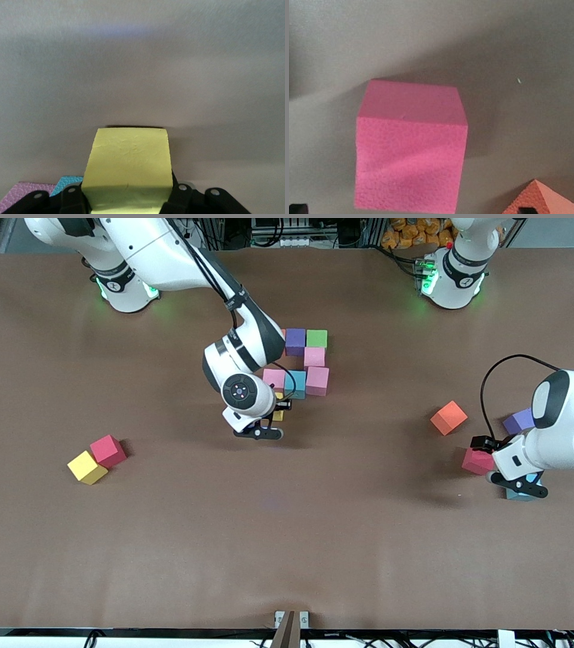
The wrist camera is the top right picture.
How broad is the red block at x=409, y=159?
(A) 1.6 inches
(B) 2.3 inches
(C) 3.4 inches
(B) 2.3 inches

the depth at the red block at x=409, y=159?
(A) 4.0 inches
(B) 2.0 inches
(C) 7.7 inches
(C) 7.7 inches

